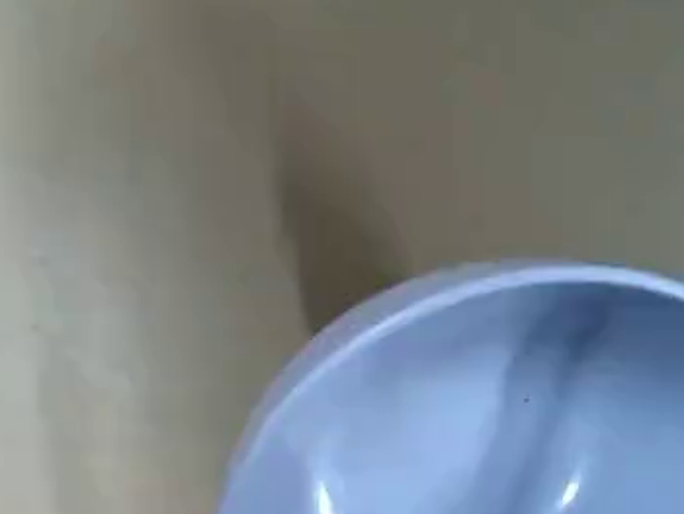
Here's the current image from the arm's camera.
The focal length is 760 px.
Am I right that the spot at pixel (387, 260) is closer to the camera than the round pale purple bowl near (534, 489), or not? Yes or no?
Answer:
no
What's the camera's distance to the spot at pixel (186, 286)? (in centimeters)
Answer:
approx. 23.0 cm
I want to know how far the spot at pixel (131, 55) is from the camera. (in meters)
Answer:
approx. 0.211 m
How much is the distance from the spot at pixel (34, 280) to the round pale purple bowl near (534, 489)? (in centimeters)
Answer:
approx. 15.5 cm
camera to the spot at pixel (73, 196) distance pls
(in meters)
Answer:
approx. 0.219 m
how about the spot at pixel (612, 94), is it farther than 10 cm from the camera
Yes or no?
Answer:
yes
